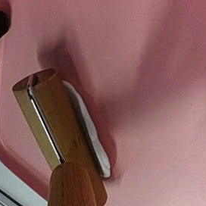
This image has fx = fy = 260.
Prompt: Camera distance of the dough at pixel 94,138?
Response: ~6.4 in.

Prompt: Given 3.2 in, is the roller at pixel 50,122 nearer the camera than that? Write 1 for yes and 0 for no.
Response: 0

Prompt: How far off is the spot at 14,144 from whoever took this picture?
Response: ~9.8 in.

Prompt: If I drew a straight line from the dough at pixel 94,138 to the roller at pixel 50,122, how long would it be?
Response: ~1.3 in.

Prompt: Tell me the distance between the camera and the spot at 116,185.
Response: ~7.7 in.

